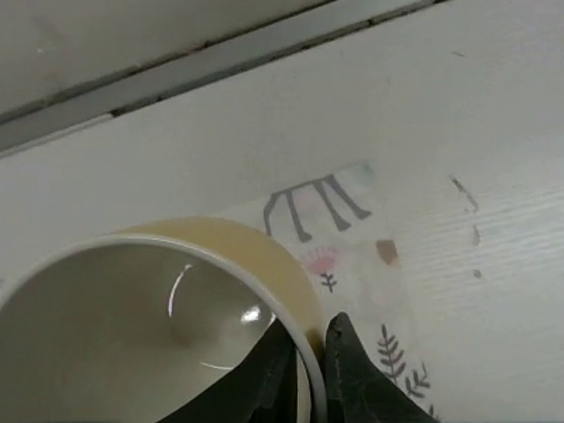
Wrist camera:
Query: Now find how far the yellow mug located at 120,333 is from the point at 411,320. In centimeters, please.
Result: 19.1 cm
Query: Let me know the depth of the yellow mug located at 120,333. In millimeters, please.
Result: 174 mm
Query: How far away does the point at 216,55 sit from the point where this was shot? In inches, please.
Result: 16.1 in
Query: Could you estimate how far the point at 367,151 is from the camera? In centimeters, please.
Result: 34.8 cm
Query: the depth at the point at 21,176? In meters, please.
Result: 0.437 m
